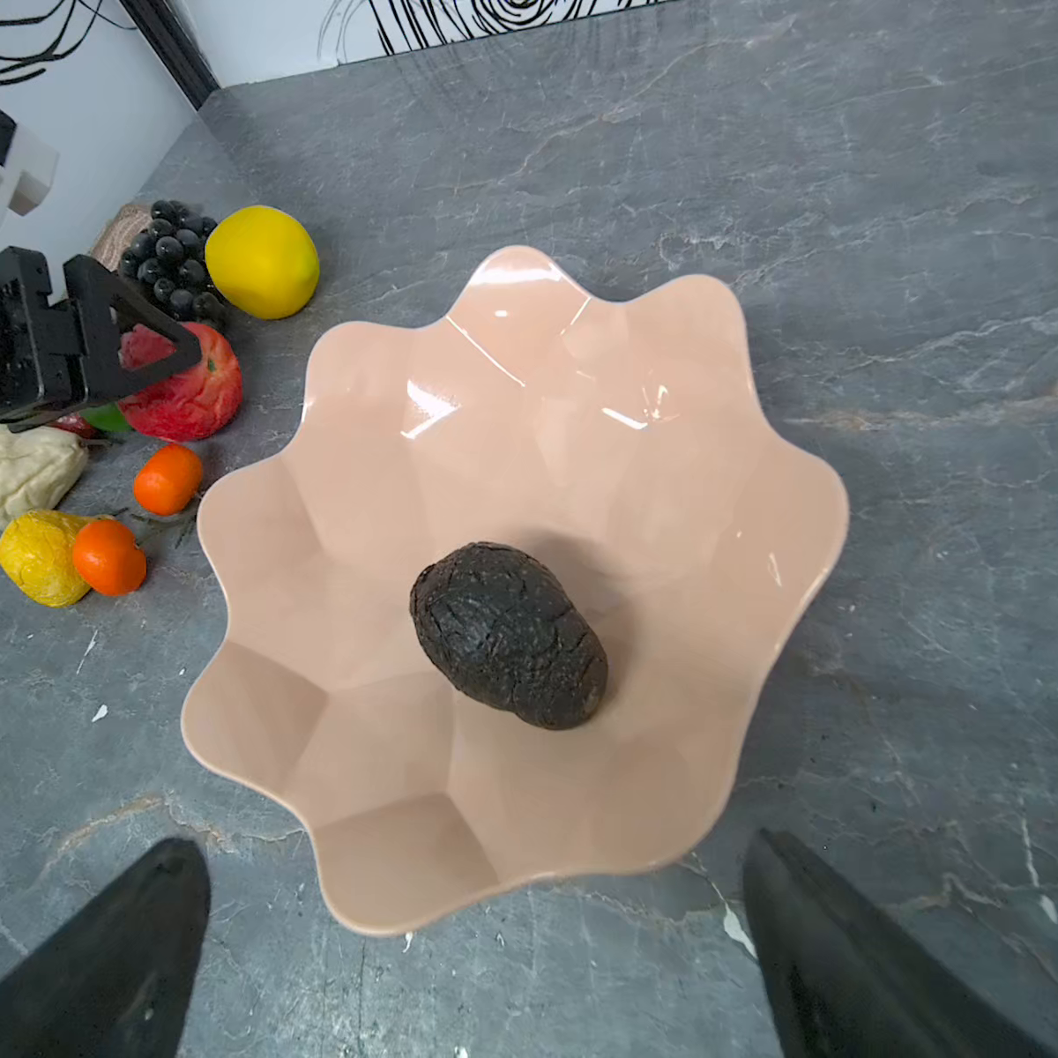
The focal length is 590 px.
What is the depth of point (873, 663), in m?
0.212
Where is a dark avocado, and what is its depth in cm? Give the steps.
Position in the image: (506, 637)
Edge pixels: (448, 555), (569, 727)
Size in pixels = √((569 - 448)² + (727 - 555)²) = 210 px
True size ≈ 7.2 cm
Depth = focal length × true size / size in pixels = 590 × 7.2 / 210 = 20.2 cm
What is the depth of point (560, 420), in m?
0.283
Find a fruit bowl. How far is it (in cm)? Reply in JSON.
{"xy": [554, 424], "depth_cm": 28.4}
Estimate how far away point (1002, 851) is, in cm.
17.9
